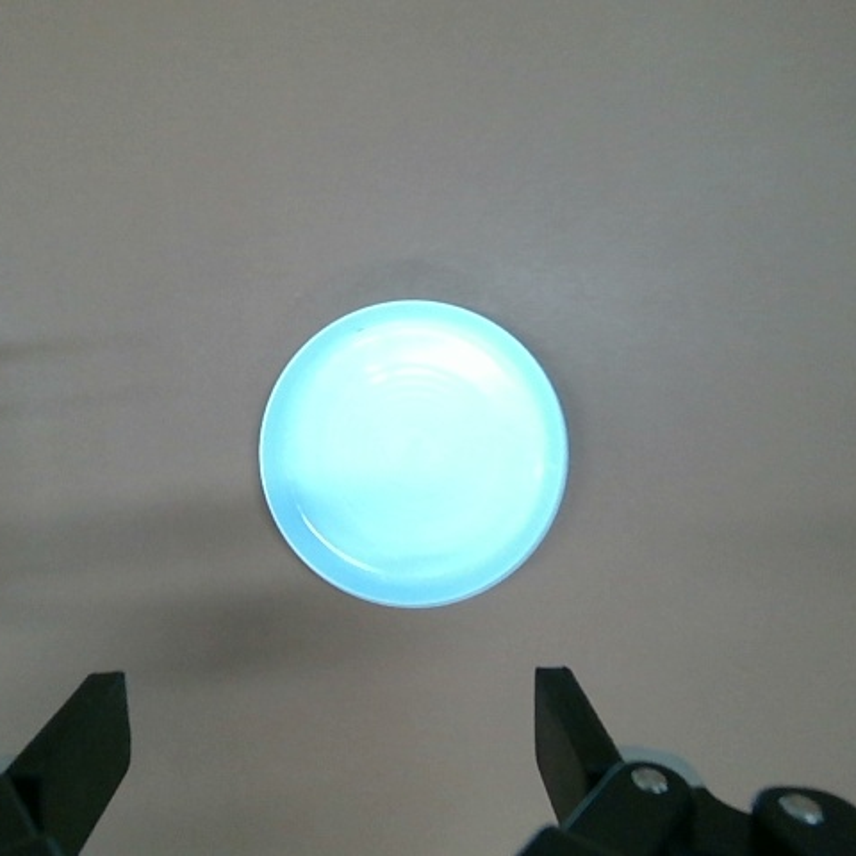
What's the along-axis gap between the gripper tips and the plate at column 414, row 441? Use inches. Close to 10.4 inches.
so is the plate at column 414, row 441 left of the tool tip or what No
